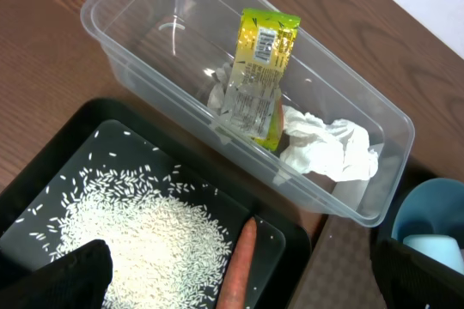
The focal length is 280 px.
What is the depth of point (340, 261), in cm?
34.5
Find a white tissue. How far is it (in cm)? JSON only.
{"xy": [326, 151], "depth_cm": 30.4}
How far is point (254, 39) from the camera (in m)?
0.269
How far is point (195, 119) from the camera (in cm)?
27.0
